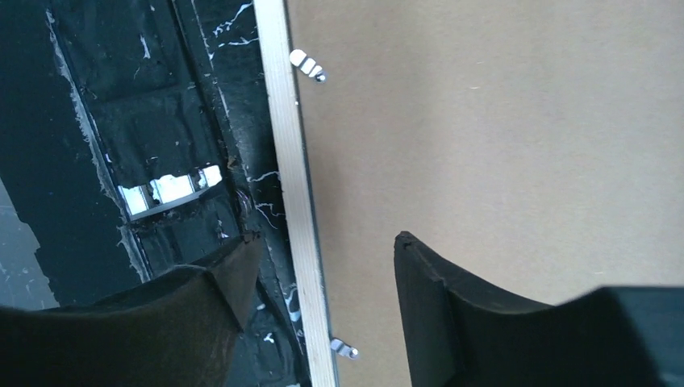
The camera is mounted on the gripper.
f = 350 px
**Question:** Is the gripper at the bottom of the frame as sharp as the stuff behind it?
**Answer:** No, the gripper fingers look soft and blurry while the surface behind them is clearer.

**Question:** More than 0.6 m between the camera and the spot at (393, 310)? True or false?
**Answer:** False

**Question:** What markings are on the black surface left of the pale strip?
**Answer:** Thin, squiggly whitish lines

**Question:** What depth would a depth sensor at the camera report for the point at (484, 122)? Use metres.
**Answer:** 0.219 m

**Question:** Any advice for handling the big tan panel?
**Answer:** Keep the gripper tips from scraping its face, and go in slowly near the small metal clips at its edge.

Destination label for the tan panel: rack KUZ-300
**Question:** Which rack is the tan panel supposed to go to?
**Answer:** Rack KUZ-300

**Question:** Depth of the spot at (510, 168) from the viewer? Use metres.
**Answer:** 0.230 m

